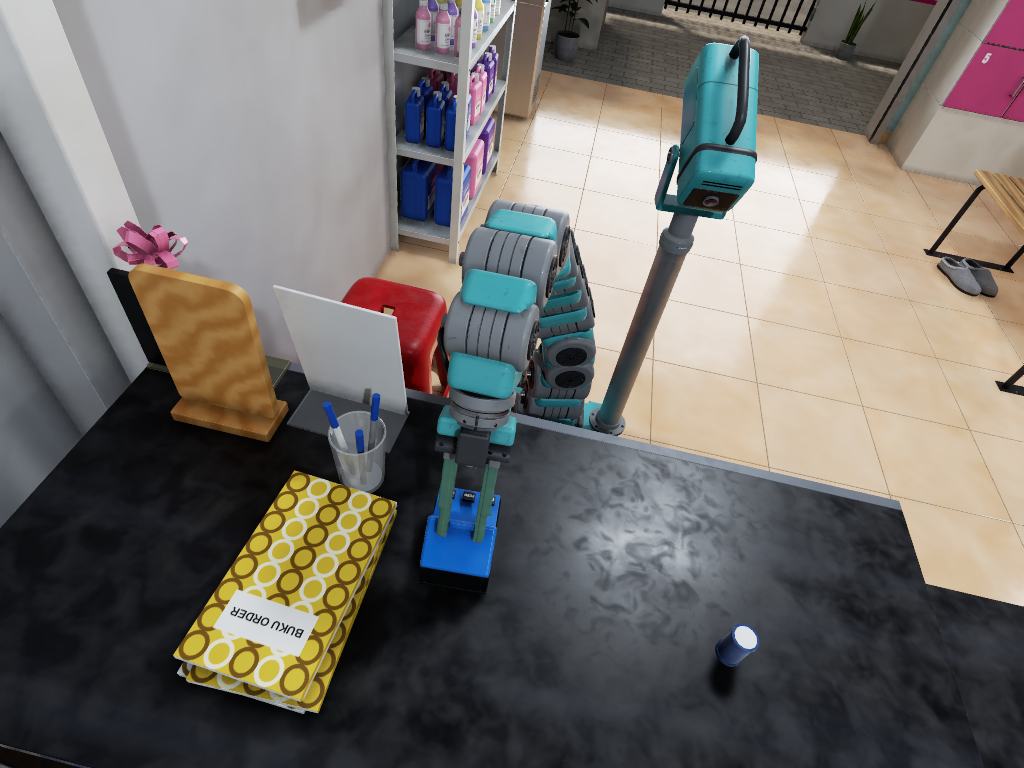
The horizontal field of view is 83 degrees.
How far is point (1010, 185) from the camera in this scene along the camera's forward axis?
283.3 centimetres

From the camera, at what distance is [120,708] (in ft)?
1.950

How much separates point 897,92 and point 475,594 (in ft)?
15.524

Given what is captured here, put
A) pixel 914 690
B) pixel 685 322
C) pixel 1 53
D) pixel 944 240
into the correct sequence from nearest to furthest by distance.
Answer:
pixel 1 53 < pixel 914 690 < pixel 685 322 < pixel 944 240

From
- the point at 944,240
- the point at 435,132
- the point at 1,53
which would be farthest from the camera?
the point at 944,240

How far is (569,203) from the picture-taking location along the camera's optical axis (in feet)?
10.110

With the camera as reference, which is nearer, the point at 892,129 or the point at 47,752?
the point at 47,752

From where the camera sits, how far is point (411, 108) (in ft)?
7.188

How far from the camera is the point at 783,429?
2.153 meters

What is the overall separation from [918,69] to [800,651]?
4.525 metres

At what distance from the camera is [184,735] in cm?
58.5

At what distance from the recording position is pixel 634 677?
0.676m

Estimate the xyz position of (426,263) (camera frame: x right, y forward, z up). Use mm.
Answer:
(-377, 2574, 532)

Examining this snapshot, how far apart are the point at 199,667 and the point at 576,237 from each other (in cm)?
256.0

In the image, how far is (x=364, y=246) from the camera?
7.453 ft

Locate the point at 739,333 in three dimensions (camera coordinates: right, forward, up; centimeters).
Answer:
(97.8, 250.8, 21.7)

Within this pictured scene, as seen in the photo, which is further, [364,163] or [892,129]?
[892,129]

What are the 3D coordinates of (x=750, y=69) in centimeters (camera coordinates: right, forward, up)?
(35.8, 87.6, 47.2)

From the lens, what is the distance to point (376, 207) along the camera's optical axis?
2.307 metres

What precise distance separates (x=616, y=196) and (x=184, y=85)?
2.452m

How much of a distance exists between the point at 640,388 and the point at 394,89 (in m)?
1.414

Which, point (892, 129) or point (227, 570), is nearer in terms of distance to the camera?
point (227, 570)

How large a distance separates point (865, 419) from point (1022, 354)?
1085 millimetres
